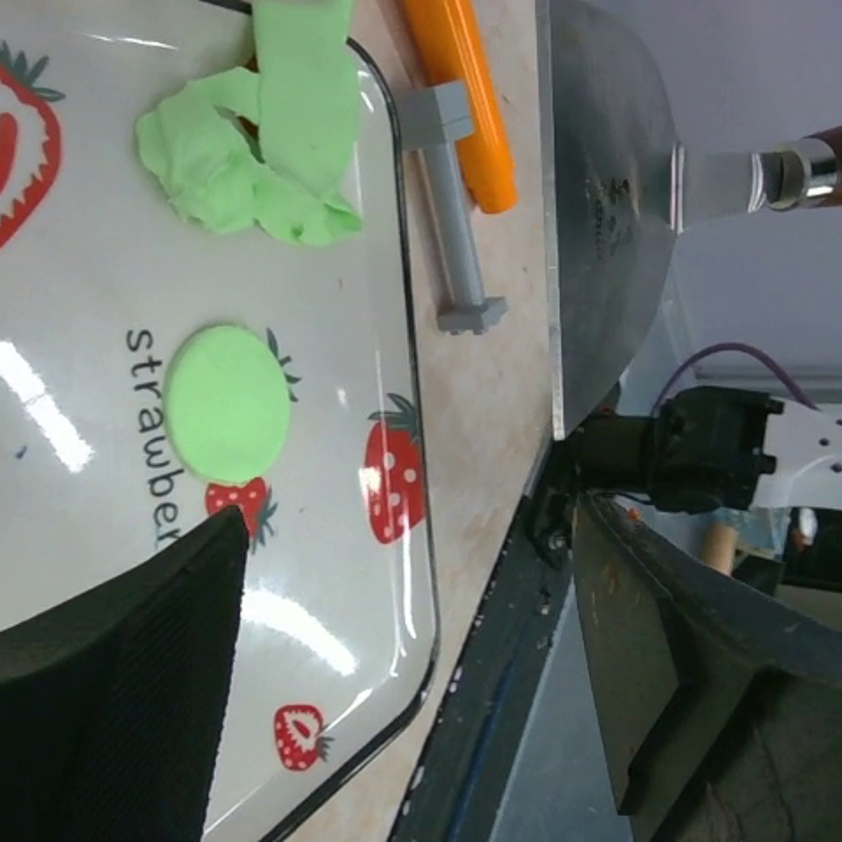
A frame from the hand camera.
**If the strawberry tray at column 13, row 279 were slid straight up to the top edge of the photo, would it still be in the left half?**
Yes

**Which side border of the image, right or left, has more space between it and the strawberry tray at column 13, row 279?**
Right

